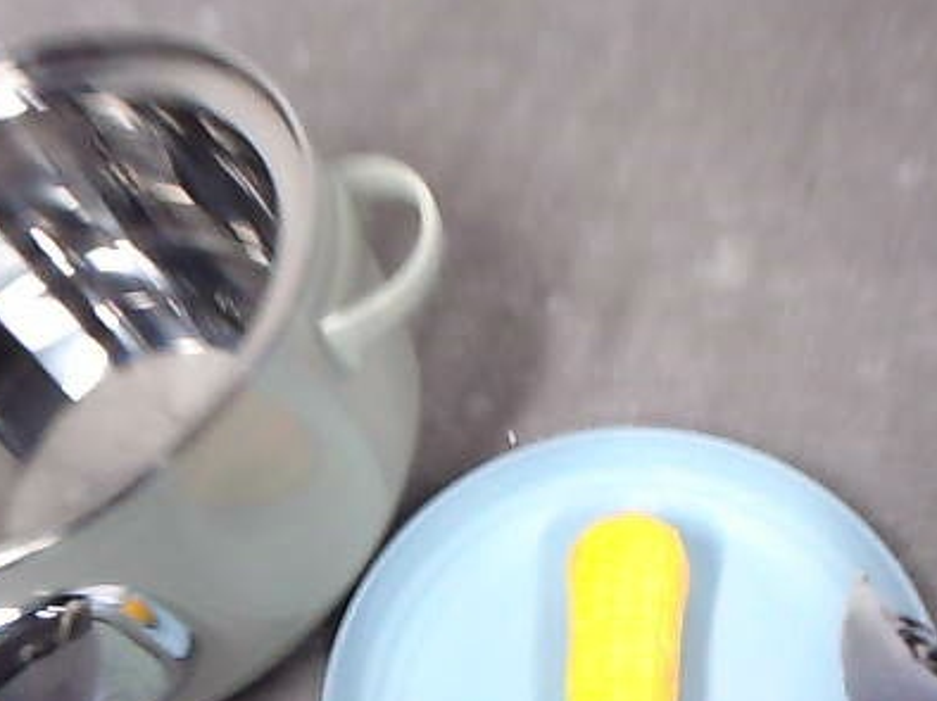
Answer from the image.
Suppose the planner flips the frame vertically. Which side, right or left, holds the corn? Right
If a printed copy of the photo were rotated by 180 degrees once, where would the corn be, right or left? Left
